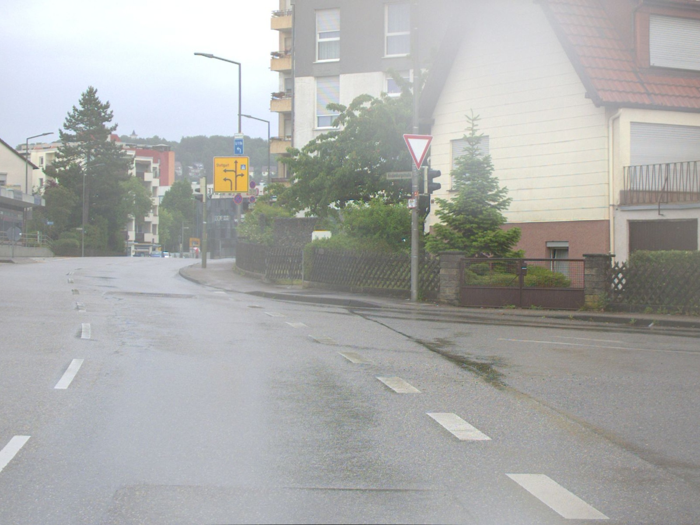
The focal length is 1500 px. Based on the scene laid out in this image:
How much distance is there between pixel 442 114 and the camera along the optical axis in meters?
38.9

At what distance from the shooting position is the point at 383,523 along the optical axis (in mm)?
8088

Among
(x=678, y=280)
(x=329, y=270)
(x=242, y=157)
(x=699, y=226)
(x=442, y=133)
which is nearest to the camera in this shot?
(x=678, y=280)

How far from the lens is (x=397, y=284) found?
1305 inches

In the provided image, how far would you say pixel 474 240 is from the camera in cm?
3192

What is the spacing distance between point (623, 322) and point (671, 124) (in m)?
7.96

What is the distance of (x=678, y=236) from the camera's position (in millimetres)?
31434

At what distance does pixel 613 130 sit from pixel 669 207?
7.88 ft

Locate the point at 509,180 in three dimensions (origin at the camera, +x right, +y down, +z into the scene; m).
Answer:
(3.87, -1.99, 36.36)

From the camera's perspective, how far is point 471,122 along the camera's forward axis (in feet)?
124

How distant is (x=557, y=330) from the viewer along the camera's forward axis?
23514mm

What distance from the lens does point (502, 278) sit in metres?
31.3

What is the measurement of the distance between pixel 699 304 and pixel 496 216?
541 cm

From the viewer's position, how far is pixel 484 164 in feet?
106

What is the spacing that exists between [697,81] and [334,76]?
3220 cm

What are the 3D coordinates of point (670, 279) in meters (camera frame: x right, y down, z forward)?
(6.12, 0.33, 28.68)

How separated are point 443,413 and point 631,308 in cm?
1653

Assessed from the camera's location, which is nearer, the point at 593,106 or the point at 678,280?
the point at 678,280

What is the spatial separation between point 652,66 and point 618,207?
3.39 m

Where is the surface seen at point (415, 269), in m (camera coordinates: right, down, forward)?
(1.43, 0.16, 32.49)

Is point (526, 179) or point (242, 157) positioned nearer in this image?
point (526, 179)

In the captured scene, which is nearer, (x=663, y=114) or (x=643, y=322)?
(x=643, y=322)

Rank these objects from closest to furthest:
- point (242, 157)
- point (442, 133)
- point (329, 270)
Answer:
1. point (329, 270)
2. point (442, 133)
3. point (242, 157)
